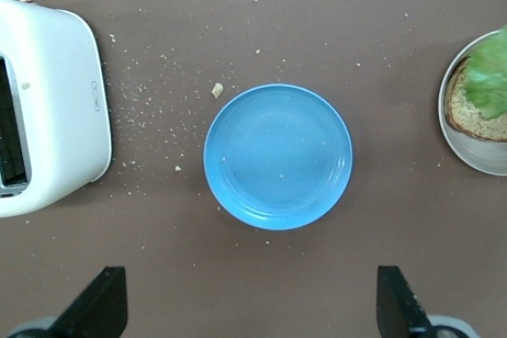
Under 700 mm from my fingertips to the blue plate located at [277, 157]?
yes

